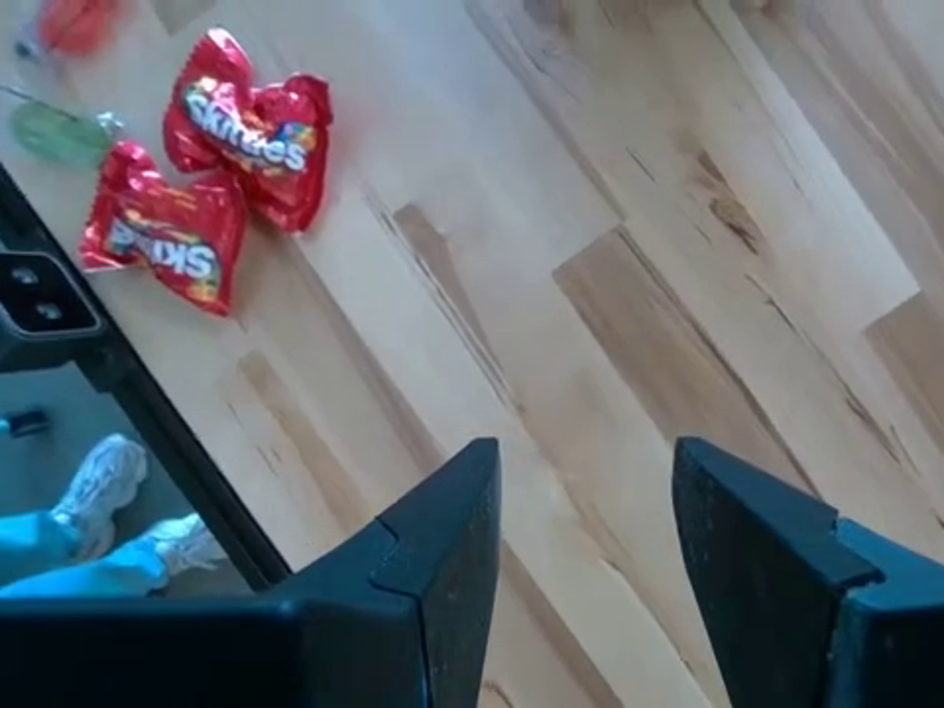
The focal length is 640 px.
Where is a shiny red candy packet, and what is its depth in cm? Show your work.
Pixel: (244, 128)
Edges: (174, 89), (326, 167)
Size in the image = √((326 - 174)² + (167 - 89)²) = 171 px
Physical size ≈ 7.1 cm
Distance = focal length × physical size / size in the image = 640 × 7.1 / 171 = 26.6 cm
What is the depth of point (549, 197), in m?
0.288
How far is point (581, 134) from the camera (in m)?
0.286
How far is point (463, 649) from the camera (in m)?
0.076
